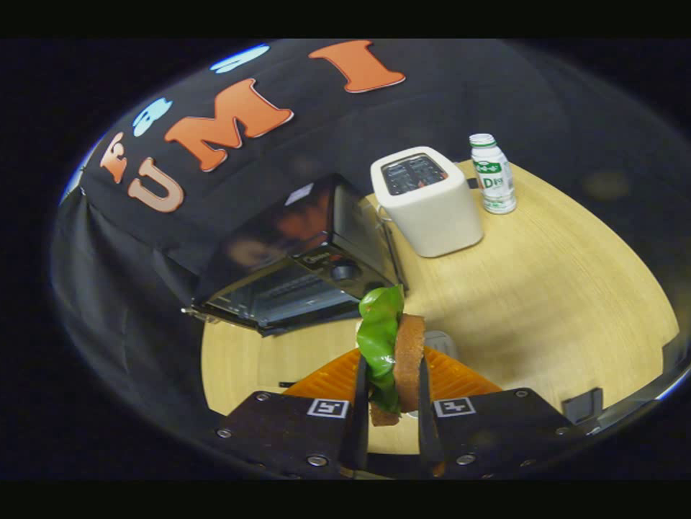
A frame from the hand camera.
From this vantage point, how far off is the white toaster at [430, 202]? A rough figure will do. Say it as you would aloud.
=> twenty-eight centimetres
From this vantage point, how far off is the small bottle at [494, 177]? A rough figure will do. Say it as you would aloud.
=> thirty centimetres
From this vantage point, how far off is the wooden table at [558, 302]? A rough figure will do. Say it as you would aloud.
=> twenty centimetres
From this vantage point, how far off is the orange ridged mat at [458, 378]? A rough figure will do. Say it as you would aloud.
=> nine centimetres
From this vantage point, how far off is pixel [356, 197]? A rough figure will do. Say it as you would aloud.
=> thirty-eight centimetres
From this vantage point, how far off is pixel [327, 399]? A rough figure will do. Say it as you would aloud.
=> seven centimetres
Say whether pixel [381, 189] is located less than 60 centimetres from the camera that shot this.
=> yes
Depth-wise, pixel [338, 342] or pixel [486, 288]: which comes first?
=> pixel [486, 288]
